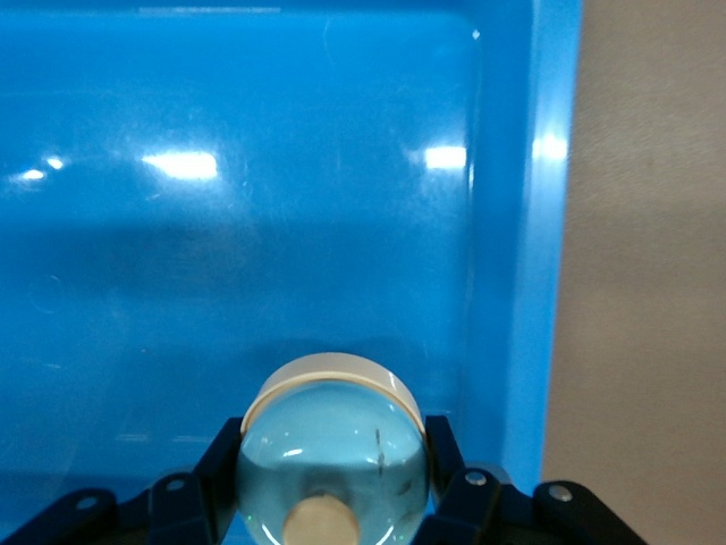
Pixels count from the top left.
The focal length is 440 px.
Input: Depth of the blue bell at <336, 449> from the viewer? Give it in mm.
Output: 118 millimeters
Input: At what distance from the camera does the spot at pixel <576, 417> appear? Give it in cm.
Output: 18.0 centimeters
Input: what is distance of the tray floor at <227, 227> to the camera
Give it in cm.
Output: 17.2 centimeters
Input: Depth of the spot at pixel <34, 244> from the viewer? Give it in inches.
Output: 7.0 inches
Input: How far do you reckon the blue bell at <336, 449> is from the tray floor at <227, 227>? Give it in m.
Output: 0.097 meters
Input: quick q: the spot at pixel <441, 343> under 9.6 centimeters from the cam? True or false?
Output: False
